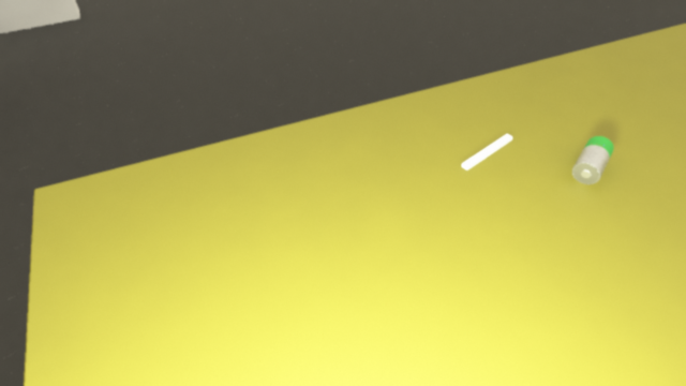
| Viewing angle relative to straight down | 44 deg |
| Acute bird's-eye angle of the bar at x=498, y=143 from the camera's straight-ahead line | 52 deg |
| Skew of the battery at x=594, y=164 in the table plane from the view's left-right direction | 55 deg |
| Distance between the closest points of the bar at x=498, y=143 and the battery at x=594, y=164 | 8.9cm |
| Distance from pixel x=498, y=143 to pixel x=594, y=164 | 12.4cm |
